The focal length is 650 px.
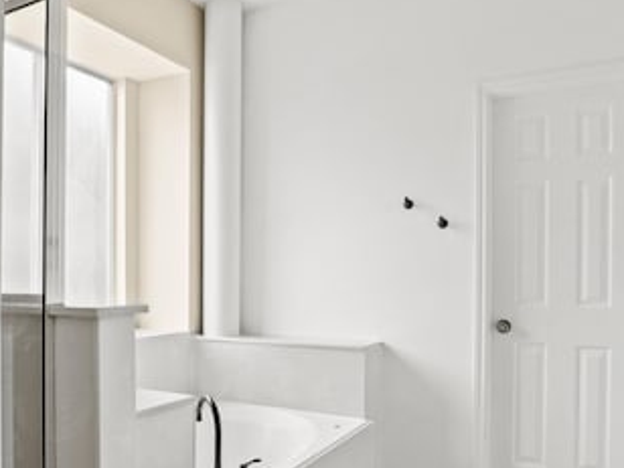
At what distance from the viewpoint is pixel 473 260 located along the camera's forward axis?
326 cm

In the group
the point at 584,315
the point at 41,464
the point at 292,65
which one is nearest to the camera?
the point at 41,464

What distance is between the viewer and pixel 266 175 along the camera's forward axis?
3.74m

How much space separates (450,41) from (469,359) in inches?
60.5

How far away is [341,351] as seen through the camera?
3.21m

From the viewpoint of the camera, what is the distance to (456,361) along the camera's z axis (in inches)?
129

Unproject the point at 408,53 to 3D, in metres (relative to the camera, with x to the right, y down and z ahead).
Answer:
(0.45, -0.89, 3.47)

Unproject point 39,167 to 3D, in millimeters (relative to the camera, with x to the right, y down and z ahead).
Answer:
(-650, -161, 1496)

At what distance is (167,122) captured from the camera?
3.78 m

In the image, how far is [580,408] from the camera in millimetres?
3147

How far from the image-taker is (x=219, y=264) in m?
3.62

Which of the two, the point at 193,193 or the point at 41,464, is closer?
the point at 41,464

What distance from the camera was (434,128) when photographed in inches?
134

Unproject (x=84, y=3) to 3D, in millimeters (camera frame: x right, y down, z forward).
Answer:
(-1039, -1045, 2933)

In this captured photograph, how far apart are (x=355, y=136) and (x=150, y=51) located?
3.77ft

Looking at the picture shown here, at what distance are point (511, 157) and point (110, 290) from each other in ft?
7.24

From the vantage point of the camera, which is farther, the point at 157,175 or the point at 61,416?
the point at 157,175

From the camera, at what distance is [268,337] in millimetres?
3661

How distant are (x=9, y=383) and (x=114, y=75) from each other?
2726 mm

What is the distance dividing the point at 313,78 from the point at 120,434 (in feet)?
8.55

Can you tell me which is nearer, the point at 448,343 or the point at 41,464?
the point at 41,464

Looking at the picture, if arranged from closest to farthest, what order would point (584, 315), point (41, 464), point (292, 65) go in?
point (41, 464)
point (584, 315)
point (292, 65)

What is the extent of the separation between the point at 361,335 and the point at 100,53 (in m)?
2.02
